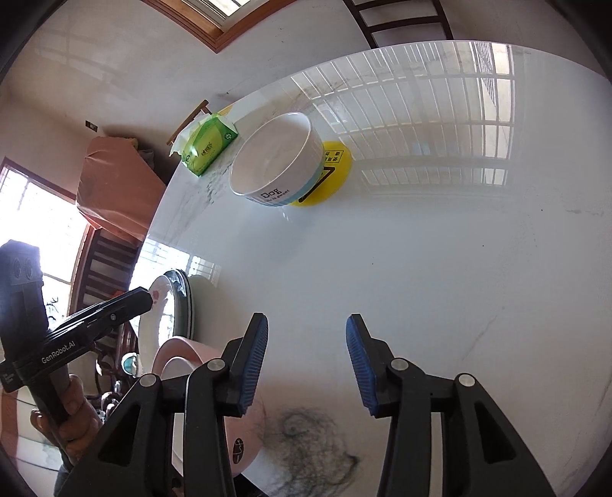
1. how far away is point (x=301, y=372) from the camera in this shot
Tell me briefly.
7.6 inches.
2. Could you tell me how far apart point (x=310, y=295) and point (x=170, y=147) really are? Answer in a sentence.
My estimate is 87.7 inches.
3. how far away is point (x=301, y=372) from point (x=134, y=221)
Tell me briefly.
Approximately 90.4 inches.
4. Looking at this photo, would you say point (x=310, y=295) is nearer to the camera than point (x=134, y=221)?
yes
